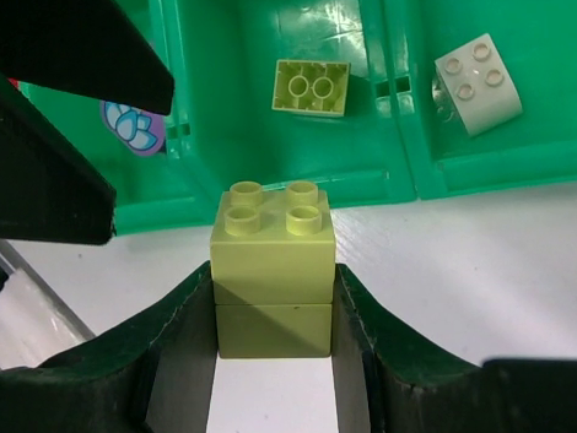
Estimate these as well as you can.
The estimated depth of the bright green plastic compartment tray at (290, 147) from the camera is 32.9 cm.
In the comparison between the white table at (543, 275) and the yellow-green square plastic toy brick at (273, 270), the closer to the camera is the yellow-green square plastic toy brick.
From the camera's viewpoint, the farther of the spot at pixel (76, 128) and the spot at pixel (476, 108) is the spot at pixel (76, 128).
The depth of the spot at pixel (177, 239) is 37.3 cm.
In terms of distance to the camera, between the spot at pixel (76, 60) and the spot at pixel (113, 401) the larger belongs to the spot at pixel (76, 60).
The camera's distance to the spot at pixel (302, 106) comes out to 30.6 cm.
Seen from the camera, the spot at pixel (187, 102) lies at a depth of 26.9 cm.
